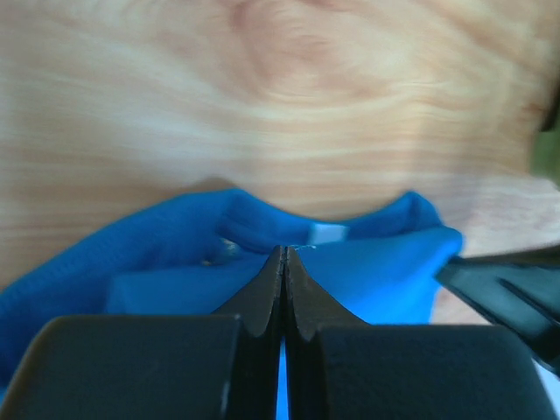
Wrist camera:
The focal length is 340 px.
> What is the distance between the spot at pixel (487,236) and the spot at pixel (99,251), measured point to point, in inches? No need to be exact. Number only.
15
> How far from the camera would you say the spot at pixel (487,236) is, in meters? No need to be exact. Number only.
0.37
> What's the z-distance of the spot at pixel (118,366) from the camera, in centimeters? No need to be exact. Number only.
3
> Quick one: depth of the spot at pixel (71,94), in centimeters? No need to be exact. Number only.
10
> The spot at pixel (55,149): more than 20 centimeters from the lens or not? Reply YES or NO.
NO
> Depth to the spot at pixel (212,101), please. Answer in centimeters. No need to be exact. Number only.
13
